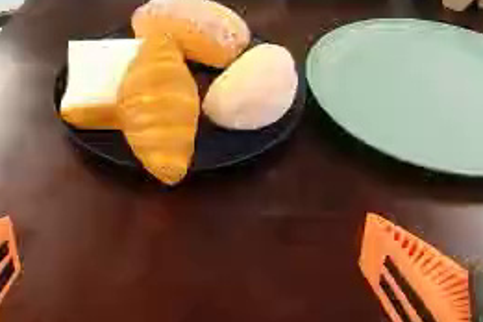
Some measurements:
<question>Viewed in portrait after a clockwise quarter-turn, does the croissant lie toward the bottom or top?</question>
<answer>Top</answer>
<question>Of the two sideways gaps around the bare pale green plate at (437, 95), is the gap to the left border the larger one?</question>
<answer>Yes</answer>
